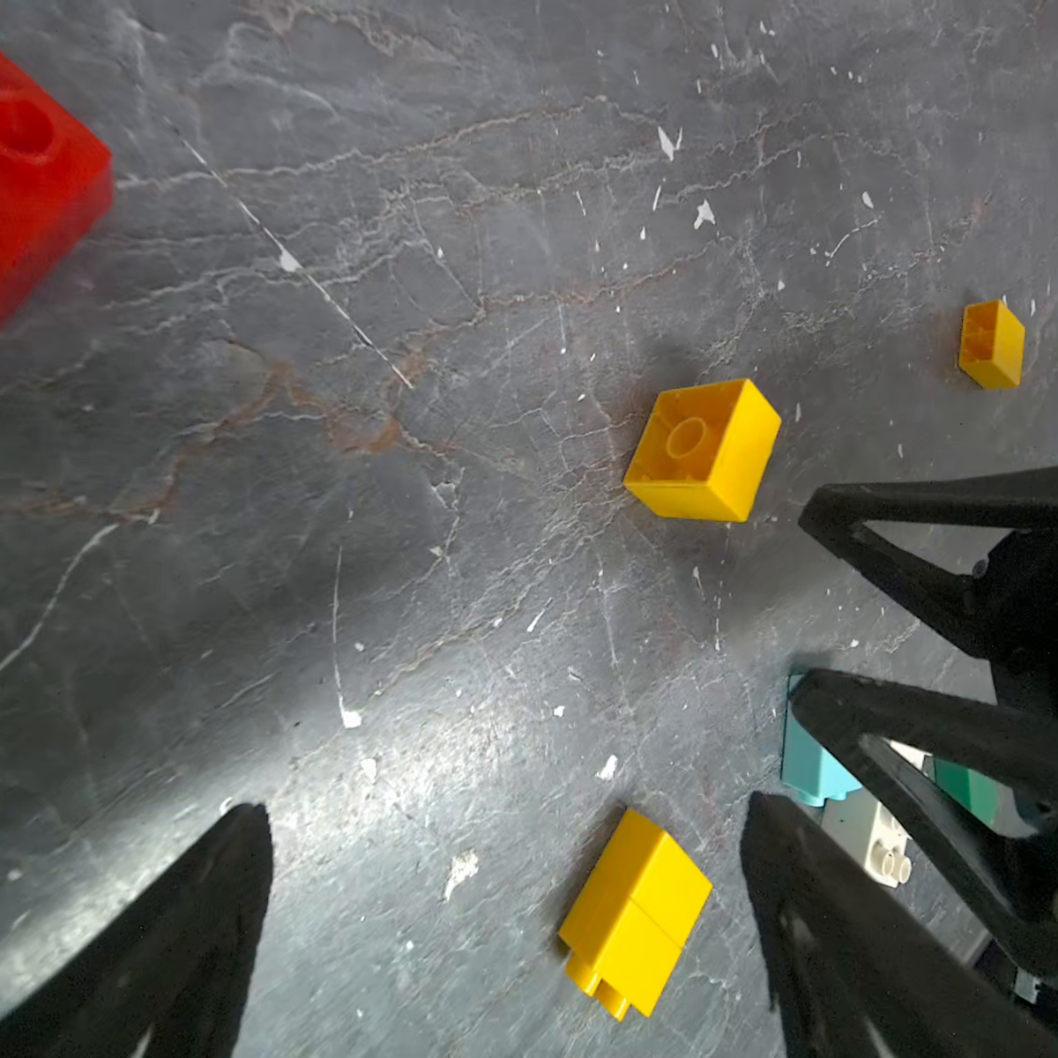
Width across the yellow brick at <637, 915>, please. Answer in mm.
It's about 35 millimeters across.
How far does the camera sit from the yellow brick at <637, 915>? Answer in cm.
The yellow brick at <637, 915> sits about 16.3 centimeters away.
